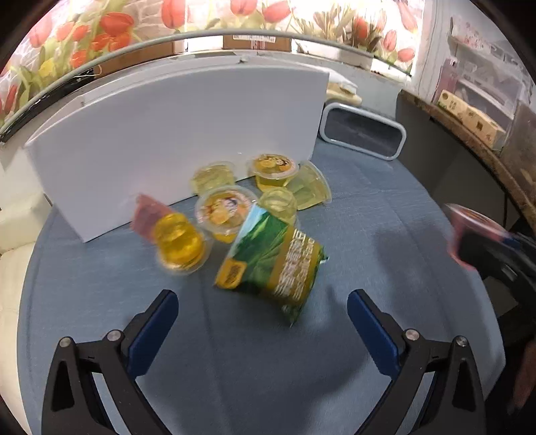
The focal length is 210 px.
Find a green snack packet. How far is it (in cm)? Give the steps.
Position in the image: (272, 260)
Endpoints: (233, 243), (312, 285)
Size in the image = sqrt((312 - 233)^2 + (285 - 243)^2) = 89 px
True size: about 5.6 cm
Depth = focal length * true size / size in the image = 210 * 5.6 / 89 = 13.2 cm
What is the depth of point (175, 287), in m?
0.138
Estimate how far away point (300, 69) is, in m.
0.143
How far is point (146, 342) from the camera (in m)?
0.068
